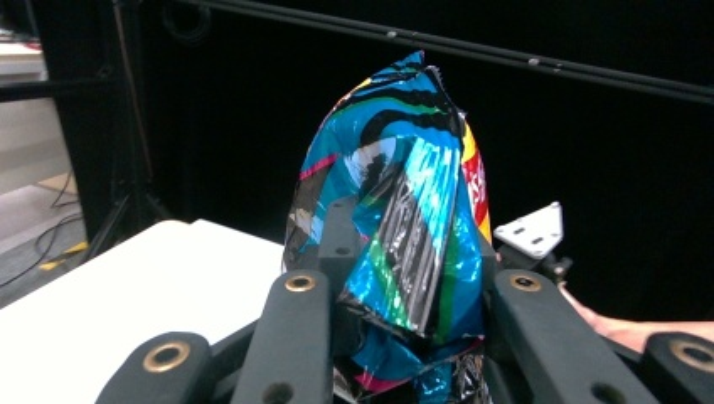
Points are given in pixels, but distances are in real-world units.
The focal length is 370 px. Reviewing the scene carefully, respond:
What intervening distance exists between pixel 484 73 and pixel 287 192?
2.668 feet

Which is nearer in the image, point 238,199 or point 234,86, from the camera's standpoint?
point 234,86

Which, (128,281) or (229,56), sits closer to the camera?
(128,281)

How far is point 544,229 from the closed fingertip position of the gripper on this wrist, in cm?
30.2

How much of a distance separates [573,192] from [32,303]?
1.296m

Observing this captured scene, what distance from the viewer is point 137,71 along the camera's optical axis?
1.238 m

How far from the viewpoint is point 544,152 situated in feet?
3.668

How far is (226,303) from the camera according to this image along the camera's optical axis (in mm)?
478

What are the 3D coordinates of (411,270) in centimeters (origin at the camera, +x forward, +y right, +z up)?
(7.9, 1.2, -1.5)

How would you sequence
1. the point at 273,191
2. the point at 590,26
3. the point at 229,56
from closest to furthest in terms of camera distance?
the point at 590,26, the point at 229,56, the point at 273,191

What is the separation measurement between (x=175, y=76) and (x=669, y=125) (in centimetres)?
160.7

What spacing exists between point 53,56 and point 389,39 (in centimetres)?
97.5

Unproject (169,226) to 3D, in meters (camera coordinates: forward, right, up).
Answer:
(0.636, -0.329, -0.042)

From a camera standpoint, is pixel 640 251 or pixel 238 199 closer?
pixel 640 251

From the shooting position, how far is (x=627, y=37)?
95.9 centimetres

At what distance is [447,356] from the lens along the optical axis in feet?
0.260

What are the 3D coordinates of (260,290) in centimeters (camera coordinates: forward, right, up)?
(51.0, -13.6, -12.3)

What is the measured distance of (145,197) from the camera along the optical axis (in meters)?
1.427

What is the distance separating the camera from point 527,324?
6.3 cm

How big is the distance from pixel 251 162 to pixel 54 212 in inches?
42.99

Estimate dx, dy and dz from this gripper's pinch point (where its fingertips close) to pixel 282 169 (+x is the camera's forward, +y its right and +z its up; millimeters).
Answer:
(1277, -296, 133)

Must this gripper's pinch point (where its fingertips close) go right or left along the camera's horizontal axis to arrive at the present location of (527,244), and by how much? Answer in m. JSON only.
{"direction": "right", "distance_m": 0.152}

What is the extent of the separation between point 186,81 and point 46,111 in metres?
0.662

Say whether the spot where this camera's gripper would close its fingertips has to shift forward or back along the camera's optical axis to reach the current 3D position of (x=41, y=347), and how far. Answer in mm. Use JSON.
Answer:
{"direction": "forward", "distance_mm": 264}

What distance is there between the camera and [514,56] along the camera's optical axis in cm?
101.1

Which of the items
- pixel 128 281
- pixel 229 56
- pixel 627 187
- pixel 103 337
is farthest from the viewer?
pixel 229 56

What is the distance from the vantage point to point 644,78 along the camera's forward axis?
969mm
